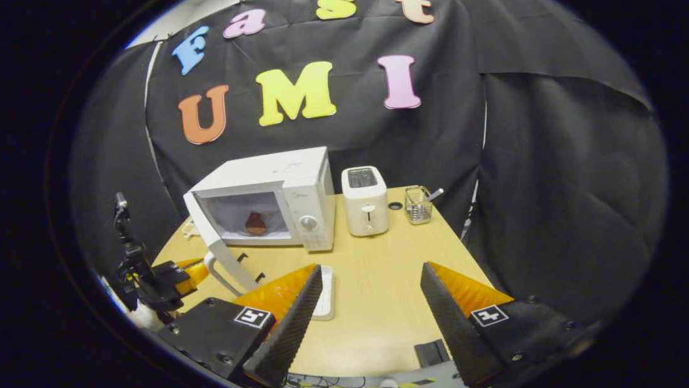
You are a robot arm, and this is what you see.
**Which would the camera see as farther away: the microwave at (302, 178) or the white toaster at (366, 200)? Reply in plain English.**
Between the microwave at (302, 178) and the white toaster at (366, 200), the more distant from the lens is the white toaster.

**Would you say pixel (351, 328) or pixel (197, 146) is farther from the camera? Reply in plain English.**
Of pixel (351, 328) and pixel (197, 146), the one with the larger depth is pixel (197, 146).

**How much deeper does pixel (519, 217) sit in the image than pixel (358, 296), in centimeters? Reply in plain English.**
Pixel (519, 217) is more remote from the camera than pixel (358, 296) by 23.1 cm.

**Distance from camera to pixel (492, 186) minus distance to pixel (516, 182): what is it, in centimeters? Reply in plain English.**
The front-to-back separation from pixel (516, 182) back to pixel (492, 186) is 17.4 cm.

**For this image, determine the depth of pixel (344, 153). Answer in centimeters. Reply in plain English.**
Looking through the camera, pixel (344, 153) is about 89.1 cm away.

